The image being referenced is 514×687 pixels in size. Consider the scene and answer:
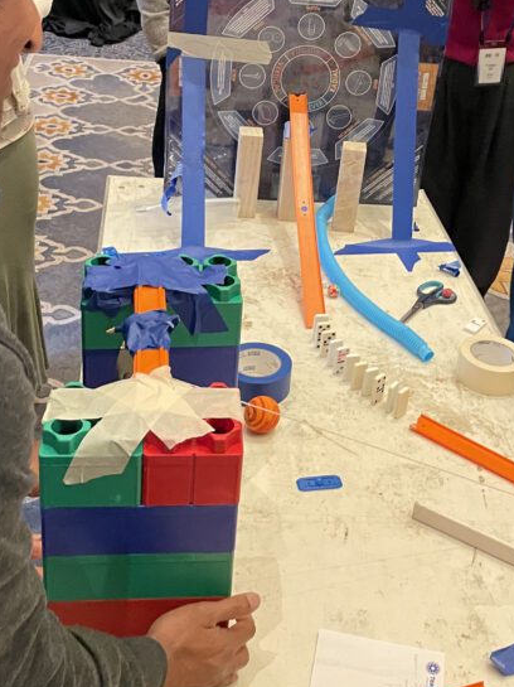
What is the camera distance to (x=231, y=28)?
5.72 ft

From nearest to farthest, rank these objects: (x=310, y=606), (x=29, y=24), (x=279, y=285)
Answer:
(x=29, y=24), (x=310, y=606), (x=279, y=285)

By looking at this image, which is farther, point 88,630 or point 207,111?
point 207,111

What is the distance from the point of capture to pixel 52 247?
124 inches

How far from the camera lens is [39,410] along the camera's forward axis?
1.95m

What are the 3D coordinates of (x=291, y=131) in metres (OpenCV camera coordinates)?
(0.07, -0.43, 1.81)

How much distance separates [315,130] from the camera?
1872 millimetres

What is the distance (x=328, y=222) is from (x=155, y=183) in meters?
0.39

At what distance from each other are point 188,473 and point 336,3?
3.94 feet

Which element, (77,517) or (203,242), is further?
(203,242)

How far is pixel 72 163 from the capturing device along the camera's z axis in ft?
12.2

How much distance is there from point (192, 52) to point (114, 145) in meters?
2.20

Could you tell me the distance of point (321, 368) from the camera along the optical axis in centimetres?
148

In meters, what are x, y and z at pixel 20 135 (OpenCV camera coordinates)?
(-0.43, -0.38, 1.68)

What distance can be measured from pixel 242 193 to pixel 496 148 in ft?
3.23

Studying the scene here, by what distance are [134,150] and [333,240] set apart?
7.17ft

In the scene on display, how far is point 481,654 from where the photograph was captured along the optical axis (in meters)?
1.04

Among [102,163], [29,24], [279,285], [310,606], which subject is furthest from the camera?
[102,163]

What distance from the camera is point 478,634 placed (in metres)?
1.06

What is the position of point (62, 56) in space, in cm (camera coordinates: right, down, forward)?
(-102, -150, 474)

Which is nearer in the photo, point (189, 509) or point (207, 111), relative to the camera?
point (189, 509)

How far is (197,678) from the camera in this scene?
0.94 m

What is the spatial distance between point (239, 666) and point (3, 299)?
1005 mm
